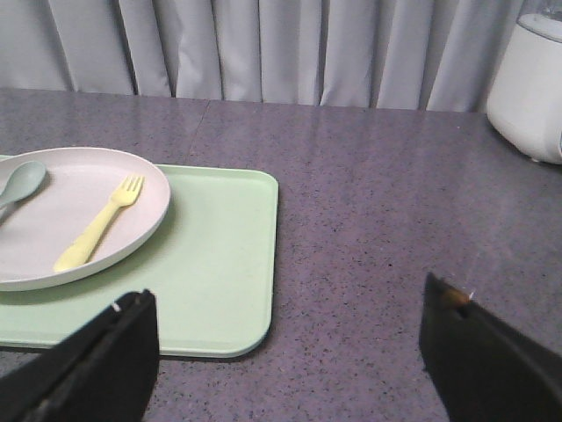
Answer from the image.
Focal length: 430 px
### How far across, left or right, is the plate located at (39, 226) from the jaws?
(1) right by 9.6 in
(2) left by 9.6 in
2

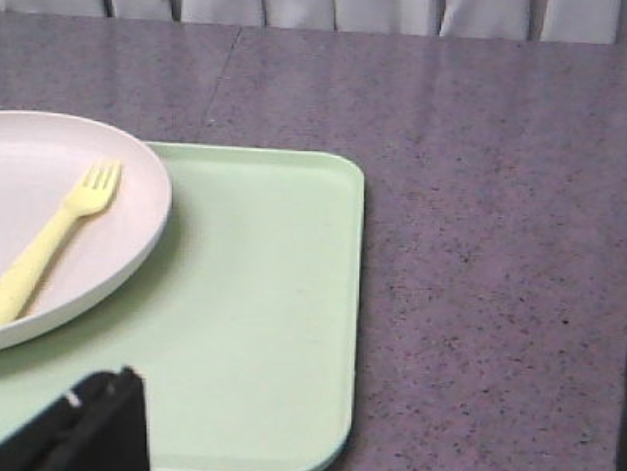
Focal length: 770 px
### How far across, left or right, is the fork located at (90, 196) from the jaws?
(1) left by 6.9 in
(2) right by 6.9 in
1

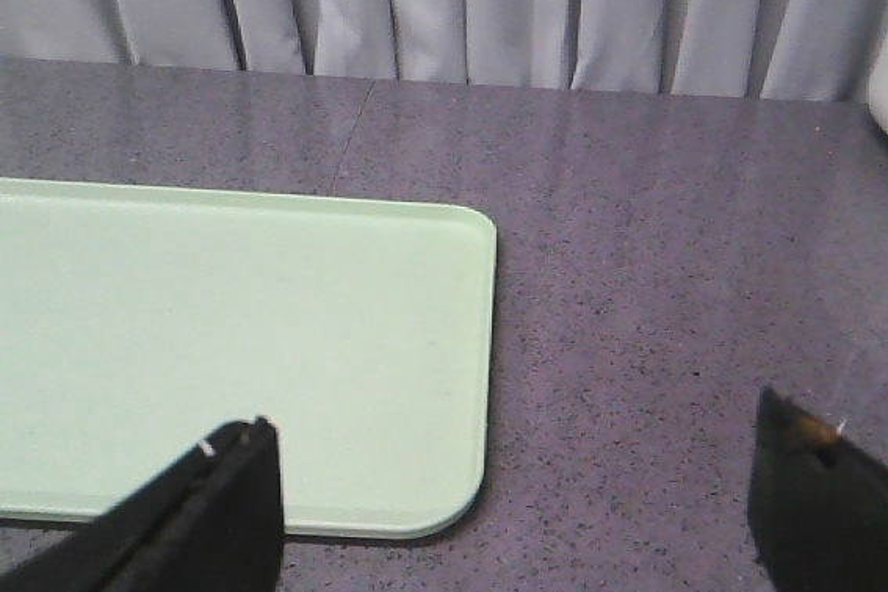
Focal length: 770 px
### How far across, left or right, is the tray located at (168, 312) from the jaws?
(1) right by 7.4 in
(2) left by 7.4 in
2

